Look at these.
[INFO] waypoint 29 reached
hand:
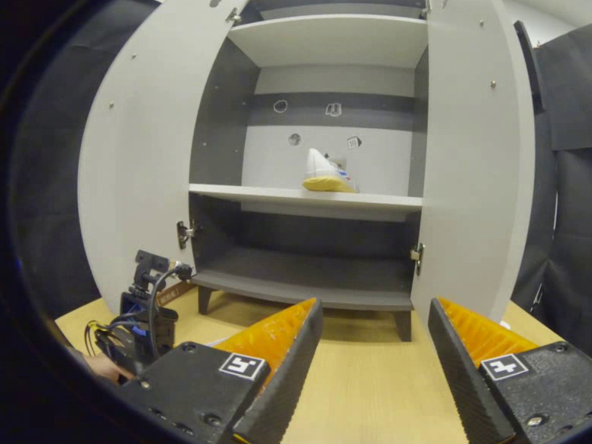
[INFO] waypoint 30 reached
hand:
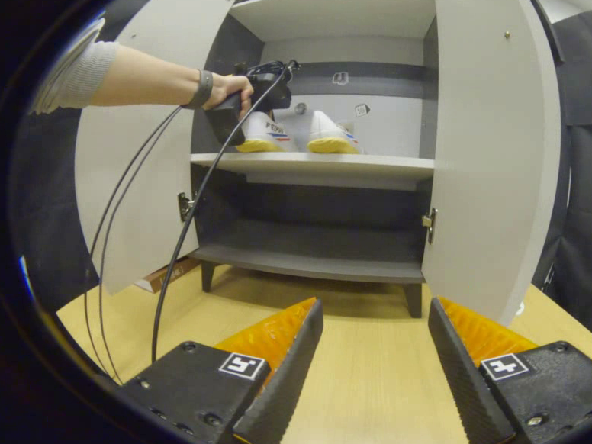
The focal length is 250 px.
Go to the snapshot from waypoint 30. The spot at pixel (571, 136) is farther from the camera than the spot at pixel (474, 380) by 378 millimetres.
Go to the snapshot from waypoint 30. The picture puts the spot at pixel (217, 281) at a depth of 584 millimetres.
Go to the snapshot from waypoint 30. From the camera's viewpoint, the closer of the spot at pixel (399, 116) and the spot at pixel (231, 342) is the spot at pixel (231, 342).
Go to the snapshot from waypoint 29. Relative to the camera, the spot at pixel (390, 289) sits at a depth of 423 millimetres.
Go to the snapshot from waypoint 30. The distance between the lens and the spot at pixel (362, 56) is 516 millimetres.
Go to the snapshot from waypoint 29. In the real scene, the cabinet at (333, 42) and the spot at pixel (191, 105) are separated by 394 millimetres, point to point.
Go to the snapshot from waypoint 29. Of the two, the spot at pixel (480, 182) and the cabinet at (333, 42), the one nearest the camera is the spot at pixel (480, 182).
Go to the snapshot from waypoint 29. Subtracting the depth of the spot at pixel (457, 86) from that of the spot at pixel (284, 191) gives 223 millimetres.
